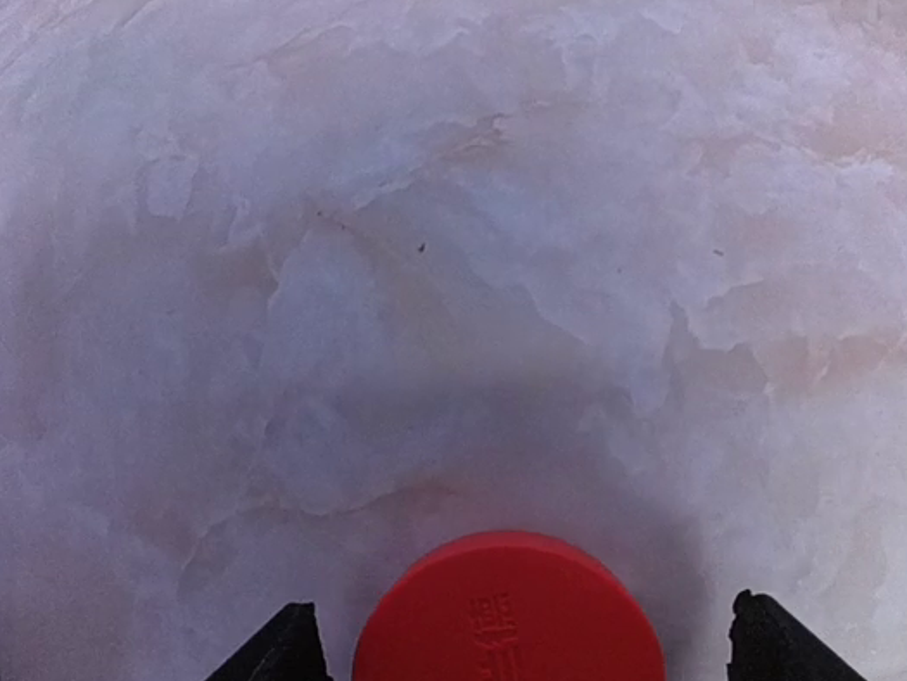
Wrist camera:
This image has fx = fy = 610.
distance camera to the flat red cap at (510, 643) = 0.09 meters
